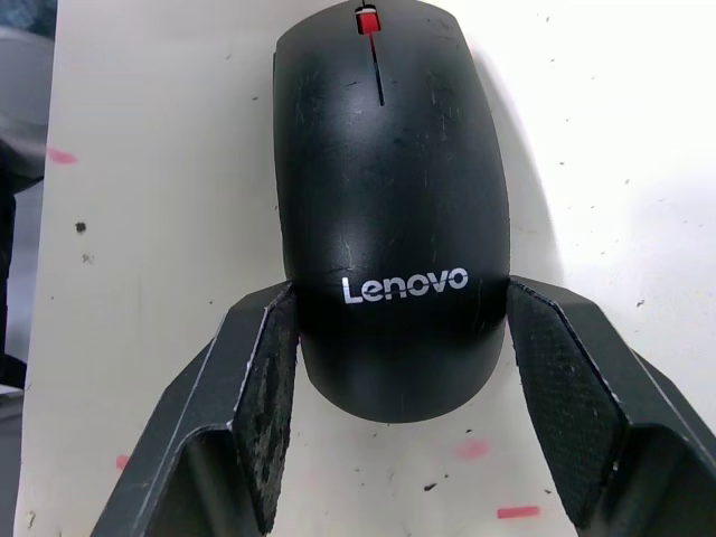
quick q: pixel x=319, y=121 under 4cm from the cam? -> no
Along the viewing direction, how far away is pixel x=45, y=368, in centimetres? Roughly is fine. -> 14cm
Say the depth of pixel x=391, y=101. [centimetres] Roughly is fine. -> 10cm
